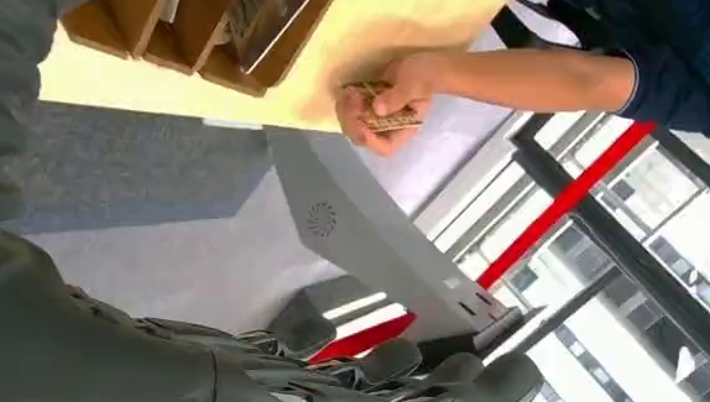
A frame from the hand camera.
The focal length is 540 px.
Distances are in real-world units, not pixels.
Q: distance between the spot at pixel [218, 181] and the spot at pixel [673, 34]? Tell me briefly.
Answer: The distance is about 1651mm.
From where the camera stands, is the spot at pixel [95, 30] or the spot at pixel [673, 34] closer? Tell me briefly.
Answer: The nearer one is the spot at pixel [95, 30].
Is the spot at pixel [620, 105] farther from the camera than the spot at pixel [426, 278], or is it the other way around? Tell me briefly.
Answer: Farther: the spot at pixel [426, 278]
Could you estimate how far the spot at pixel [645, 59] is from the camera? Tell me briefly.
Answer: It's 625mm away.
